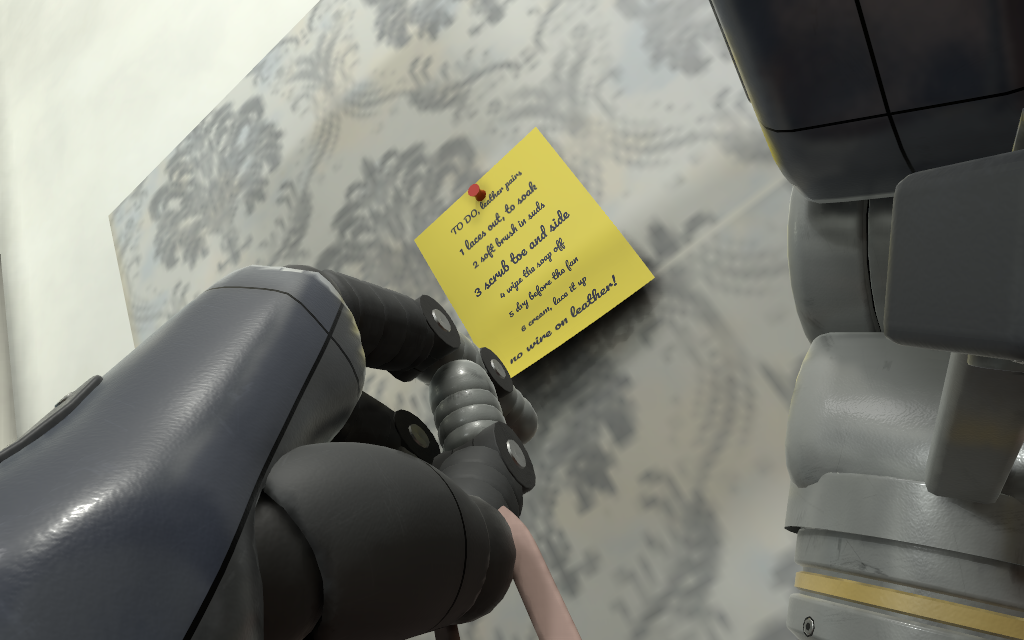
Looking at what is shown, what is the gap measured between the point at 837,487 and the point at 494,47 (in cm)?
48.9

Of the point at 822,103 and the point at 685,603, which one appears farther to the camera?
the point at 685,603

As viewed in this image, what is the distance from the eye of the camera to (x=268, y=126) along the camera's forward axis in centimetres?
69.4

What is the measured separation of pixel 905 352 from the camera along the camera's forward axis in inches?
6.54

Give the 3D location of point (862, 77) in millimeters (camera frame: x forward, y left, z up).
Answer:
(137, -63, 44)

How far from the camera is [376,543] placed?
0.324 ft

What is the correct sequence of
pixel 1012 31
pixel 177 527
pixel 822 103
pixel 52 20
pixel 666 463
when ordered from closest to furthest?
pixel 177 527 < pixel 1012 31 < pixel 822 103 < pixel 666 463 < pixel 52 20

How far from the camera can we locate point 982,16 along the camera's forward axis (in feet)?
0.394

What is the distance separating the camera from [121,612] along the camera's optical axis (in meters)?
0.071

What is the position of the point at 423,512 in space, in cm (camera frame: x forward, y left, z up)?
(10.7, 1.3, -2.7)

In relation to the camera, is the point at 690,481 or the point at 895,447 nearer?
the point at 895,447

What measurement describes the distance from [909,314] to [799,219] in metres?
0.093

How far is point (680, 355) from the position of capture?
0.429m

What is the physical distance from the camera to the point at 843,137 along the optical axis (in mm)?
149

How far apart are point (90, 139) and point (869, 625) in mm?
939

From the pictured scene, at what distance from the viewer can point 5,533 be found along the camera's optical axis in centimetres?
7.1

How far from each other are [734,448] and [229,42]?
25.56 inches

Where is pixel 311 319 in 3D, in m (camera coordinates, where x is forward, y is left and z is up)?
(0.125, 0.033, 0.000)

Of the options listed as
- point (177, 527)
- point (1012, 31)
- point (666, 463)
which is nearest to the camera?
point (177, 527)

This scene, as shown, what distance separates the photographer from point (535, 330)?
1.558 feet

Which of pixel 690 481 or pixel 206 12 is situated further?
pixel 206 12

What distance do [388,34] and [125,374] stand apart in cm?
59.8

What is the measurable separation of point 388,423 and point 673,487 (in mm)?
272
